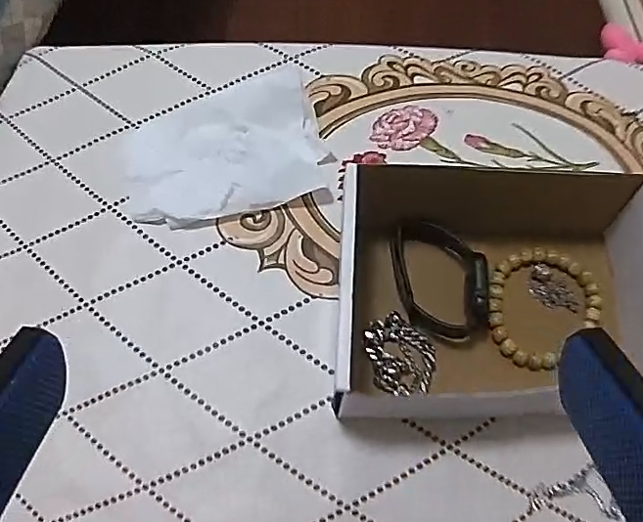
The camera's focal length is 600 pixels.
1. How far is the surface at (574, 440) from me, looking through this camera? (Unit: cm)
31.2
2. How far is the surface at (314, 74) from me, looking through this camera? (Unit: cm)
42.3
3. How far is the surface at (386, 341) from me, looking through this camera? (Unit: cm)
33.6
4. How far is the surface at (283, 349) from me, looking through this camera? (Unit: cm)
33.6
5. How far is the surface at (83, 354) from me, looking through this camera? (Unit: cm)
33.0
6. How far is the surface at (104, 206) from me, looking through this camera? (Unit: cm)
37.2
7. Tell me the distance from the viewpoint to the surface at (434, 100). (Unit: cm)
41.4
